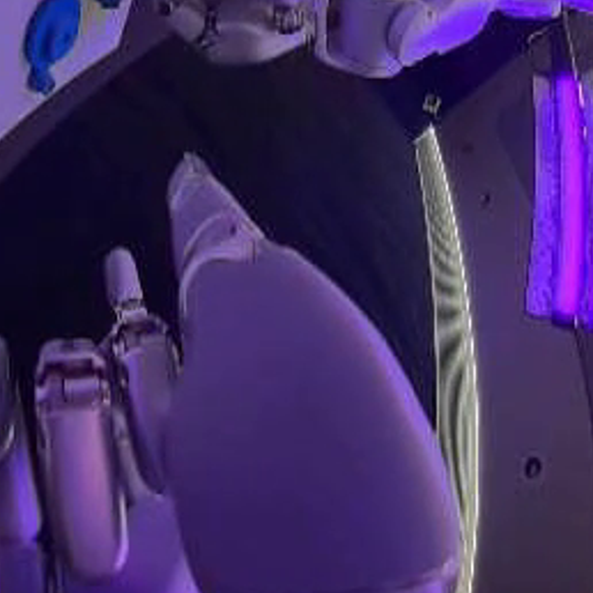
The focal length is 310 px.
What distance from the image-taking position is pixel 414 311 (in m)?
1.516

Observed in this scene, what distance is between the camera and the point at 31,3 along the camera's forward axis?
127mm

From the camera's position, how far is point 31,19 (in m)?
0.137

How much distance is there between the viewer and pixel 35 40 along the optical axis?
5.78 inches

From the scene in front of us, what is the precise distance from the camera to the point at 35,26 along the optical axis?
14.1 cm

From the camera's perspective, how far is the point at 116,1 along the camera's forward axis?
0.682 ft
